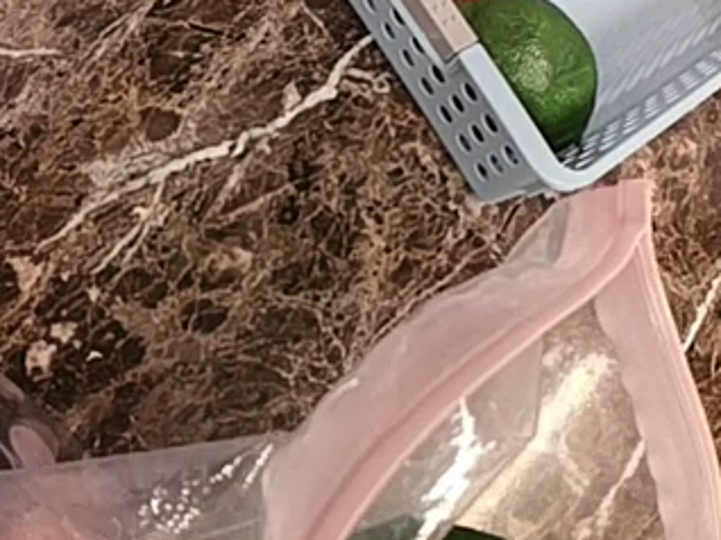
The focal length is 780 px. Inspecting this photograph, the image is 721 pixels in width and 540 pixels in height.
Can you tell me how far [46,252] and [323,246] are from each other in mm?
117

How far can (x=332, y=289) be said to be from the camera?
332mm

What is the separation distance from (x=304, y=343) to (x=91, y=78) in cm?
14.7

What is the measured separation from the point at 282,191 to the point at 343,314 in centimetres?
5.8

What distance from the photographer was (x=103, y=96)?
0.315 metres

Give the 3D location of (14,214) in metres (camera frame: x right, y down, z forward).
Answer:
(-0.143, -0.022, 0.299)

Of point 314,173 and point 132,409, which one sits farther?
point 314,173

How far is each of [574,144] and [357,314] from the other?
12.1 cm

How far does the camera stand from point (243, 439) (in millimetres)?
311

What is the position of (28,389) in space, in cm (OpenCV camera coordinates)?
(-13.3, 5.0, 29.3)

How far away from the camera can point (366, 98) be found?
347 mm

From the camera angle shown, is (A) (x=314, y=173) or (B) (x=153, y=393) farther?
(A) (x=314, y=173)

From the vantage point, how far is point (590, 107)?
1.070 feet

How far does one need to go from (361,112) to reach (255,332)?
4.30 inches

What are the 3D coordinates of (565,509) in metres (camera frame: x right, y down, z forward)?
(0.097, 0.112, 0.346)

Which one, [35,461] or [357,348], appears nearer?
[35,461]

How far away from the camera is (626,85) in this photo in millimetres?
384

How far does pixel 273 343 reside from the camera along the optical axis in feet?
1.057

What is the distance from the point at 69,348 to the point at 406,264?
14.8 centimetres

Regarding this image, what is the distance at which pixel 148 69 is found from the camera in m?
0.322

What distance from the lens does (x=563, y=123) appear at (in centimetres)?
31.8
